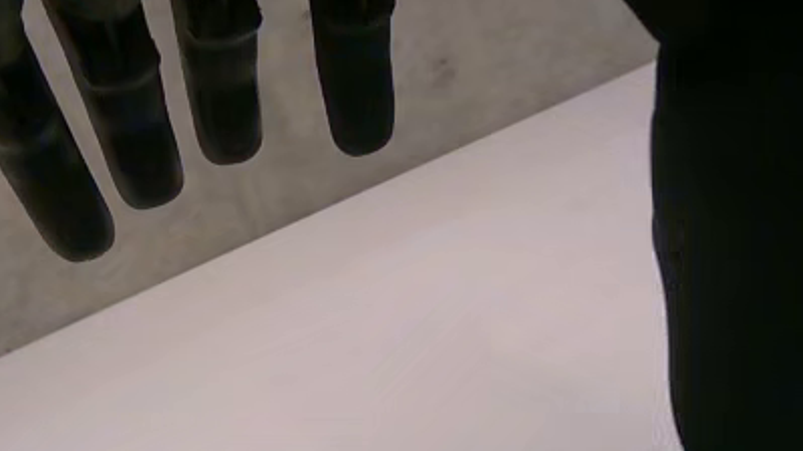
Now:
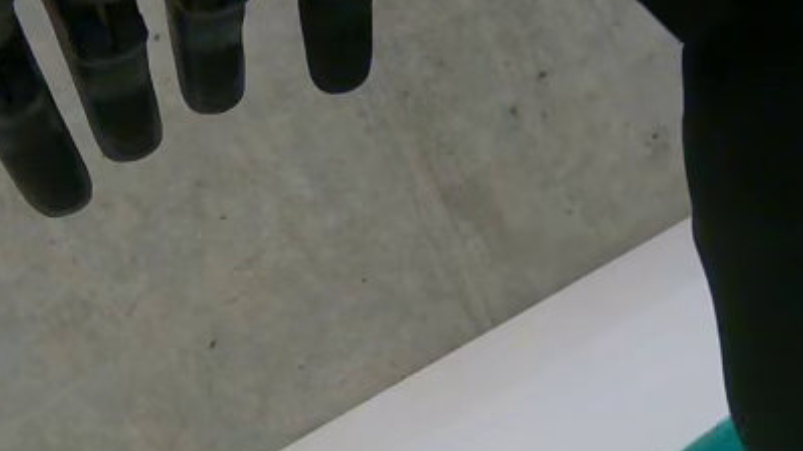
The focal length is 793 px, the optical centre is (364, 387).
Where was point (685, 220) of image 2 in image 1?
[461, 148]
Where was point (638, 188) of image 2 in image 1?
[421, 111]
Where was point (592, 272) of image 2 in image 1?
[369, 189]
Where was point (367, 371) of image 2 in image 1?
[136, 266]
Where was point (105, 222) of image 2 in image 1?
out of view
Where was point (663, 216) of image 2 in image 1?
[441, 142]
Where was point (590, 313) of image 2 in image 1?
[356, 234]
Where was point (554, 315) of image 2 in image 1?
[325, 229]
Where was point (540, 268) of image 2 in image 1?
[319, 179]
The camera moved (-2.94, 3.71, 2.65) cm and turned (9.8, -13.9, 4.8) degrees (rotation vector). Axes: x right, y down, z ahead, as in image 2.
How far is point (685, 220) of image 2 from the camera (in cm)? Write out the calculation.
Match in image 1: (461, 148)
Lens distortion: small
Without the rotation = (461, 148) rotated by (-9.8, 13.9, -4.8) degrees = (643, 266)
Shift in y = 266 - 220 = 46 px
Pixels from centre = 266 - 387 = -121 px
Depth = (focal length × move down - pixels from centre × move ahead) / shift = (793 × 3.71 - (-121) × 2.65) / 46 = (2942.03 - (-320.65)) / 46 = 3262.68 / 46 = 70.9 cm
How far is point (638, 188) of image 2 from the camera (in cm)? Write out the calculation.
Match in image 1: (421, 111)
Lens distortion: small
Without the rotation = (421, 111) rotated by (-9.8, 13.9, -4.8) degrees = (597, 236)
Shift in y = 236 - 188 = 48 px
Pixels from centre = 236 - 387 = -151 px
Depth = (focal length × move down - pixels from centre × move ahead) / shift = (793 × 3.71 - (-151) × 2.65) / 48 = (2942.03 - (-400.15)) / 48 = 3342.18 / 48 = 69.6 cm
